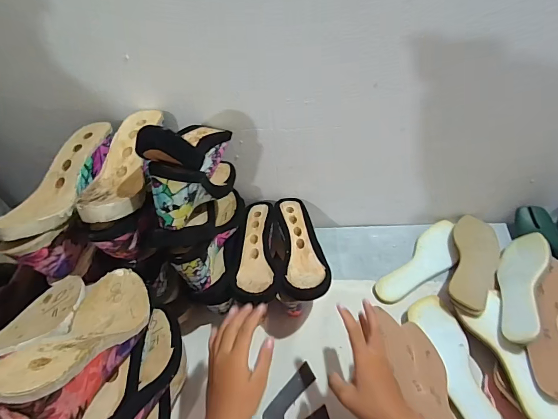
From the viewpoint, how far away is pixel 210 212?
0.569 meters

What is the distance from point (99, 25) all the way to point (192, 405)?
24.53 inches

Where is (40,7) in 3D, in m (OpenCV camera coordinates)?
(-0.337, -0.286, 0.489)

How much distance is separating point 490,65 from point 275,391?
59.9 centimetres

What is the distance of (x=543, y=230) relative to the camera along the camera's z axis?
0.695 m

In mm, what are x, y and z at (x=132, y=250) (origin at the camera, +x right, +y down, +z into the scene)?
(-202, 55, 499)

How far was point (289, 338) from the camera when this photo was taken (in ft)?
2.135

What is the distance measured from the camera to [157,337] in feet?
1.776

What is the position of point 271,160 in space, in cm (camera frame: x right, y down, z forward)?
(-1.3, -9.4, 66.5)

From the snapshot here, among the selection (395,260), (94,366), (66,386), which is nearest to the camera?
(66,386)

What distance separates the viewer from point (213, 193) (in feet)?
1.796

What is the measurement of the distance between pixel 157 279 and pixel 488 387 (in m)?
0.529

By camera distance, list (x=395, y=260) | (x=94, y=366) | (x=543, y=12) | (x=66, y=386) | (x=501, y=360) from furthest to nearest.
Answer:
(x=395, y=260)
(x=501, y=360)
(x=543, y=12)
(x=94, y=366)
(x=66, y=386)

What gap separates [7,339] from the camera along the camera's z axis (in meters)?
0.422

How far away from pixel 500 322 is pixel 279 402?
1.236ft

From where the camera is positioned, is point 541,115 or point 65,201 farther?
point 541,115

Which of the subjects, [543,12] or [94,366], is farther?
[543,12]

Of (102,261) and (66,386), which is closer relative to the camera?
(66,386)

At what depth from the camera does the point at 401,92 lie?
0.540m

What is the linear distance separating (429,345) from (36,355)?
52.7 centimetres

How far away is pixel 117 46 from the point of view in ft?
1.877

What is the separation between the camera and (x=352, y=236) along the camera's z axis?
0.780 m

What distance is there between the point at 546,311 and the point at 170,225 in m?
0.583
